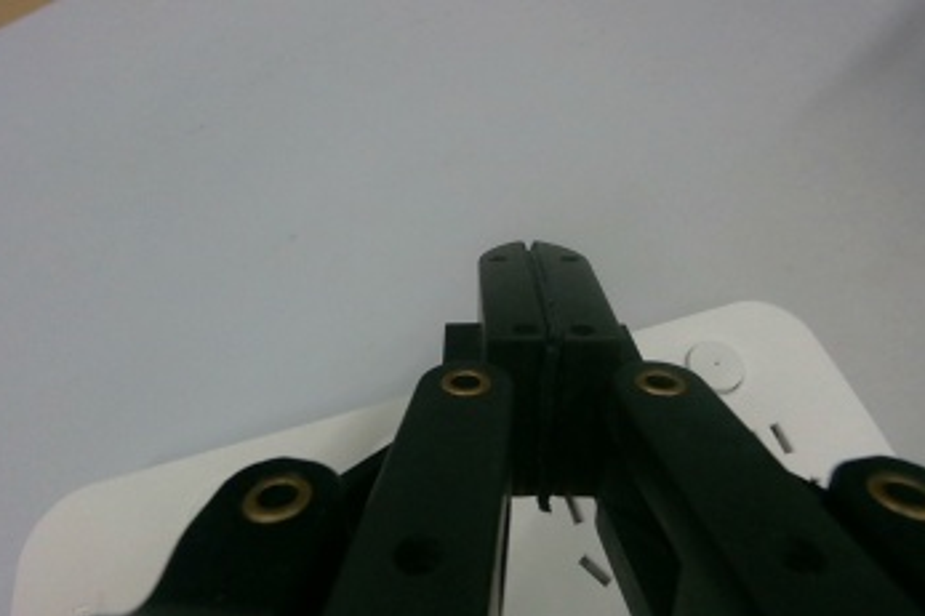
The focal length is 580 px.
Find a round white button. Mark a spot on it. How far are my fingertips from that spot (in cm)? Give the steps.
Where the fingertips would meet: pixel (539, 330), depth ~ 11.2 cm
Round white button: pixel (713, 361), depth ~ 15.5 cm
Ahead = object depth - fingertip depth = 15.5 - 11.2 = 4.3 cm
Right of the fingertips ~ 5.0 cm
Down from the fingertips ~ 0.9 cm
Straight-line distance = sqrt(ahead**2 + right**2 + down**2) = sqrt(4.3**2 + 5.0**2 + 0.9**2) = 6.7 cm
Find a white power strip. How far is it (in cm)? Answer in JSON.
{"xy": [99, 542], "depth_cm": 13.5}
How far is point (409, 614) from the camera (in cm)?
4.6
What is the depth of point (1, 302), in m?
0.208
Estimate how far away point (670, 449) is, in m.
0.060
